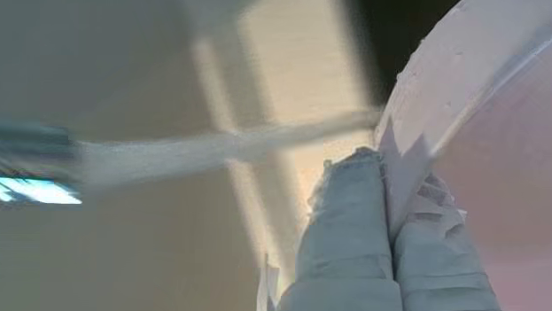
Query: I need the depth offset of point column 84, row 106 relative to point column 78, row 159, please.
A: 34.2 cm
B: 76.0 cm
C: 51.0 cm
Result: A
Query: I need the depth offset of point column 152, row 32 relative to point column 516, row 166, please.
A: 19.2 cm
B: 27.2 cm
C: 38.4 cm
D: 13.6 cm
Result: C
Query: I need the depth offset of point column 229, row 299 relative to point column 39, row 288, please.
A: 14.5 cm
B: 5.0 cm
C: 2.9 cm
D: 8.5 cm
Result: D
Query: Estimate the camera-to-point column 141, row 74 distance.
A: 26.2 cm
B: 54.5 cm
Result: B
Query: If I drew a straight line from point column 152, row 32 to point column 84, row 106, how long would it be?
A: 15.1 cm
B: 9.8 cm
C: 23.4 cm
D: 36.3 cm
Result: B
